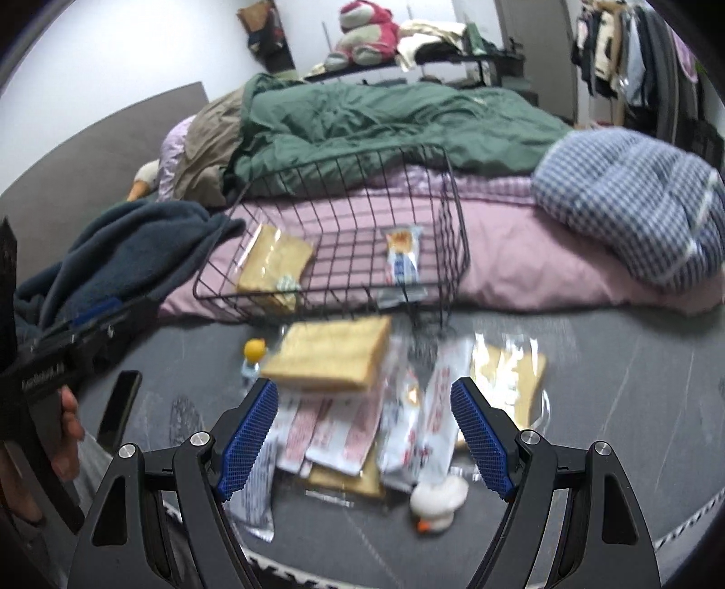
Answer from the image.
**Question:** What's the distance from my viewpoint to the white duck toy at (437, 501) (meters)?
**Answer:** 0.164 m.

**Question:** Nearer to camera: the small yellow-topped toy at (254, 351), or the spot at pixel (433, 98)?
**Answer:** The small yellow-topped toy at (254, 351).

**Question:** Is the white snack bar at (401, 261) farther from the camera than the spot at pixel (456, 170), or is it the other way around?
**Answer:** The spot at pixel (456, 170).

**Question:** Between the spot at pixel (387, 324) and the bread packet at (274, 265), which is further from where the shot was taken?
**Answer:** The bread packet at (274, 265).

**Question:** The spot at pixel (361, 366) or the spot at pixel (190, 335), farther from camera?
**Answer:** The spot at pixel (190, 335).

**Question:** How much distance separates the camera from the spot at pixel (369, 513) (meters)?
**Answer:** 0.195 m.

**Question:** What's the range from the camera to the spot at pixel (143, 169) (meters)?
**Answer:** 0.862 m.

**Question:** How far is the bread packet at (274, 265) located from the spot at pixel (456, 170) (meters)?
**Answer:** 0.362 m.

